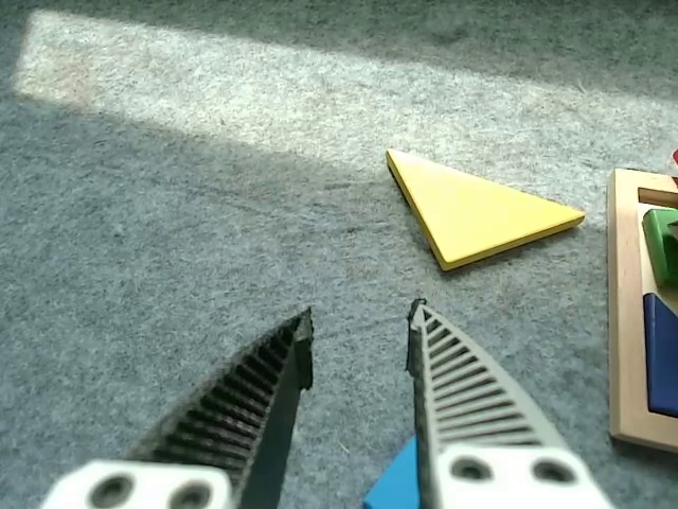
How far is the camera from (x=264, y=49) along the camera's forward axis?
0.287 meters

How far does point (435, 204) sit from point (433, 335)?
0.118 m

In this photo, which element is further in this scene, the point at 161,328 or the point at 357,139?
the point at 357,139

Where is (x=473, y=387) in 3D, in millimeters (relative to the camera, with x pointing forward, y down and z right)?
(89, 25, 25)

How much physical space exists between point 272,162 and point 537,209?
0.129 metres

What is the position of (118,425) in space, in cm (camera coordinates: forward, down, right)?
(18.6, 6.6, -8.5)

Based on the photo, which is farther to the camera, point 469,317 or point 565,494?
point 469,317

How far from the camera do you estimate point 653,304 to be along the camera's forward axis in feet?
0.620

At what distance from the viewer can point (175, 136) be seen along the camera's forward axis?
0.842 feet

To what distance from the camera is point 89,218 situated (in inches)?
9.19

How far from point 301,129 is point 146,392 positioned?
148 mm

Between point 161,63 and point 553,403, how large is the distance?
0.272 meters

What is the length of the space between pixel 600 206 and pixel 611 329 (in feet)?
0.202

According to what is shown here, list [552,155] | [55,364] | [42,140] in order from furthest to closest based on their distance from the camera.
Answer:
[42,140] > [552,155] > [55,364]

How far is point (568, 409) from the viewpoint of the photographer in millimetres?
181

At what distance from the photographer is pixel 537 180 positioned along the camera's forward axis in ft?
0.760

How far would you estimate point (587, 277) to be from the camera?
206mm

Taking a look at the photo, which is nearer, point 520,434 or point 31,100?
point 520,434

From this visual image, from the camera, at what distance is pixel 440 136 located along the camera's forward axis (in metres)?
0.248

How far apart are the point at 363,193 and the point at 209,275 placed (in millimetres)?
83

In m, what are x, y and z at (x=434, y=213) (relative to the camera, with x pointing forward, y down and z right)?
(0.214, -0.018, 0.043)

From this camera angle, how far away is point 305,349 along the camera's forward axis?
117 mm

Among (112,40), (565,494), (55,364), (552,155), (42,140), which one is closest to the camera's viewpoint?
(565,494)
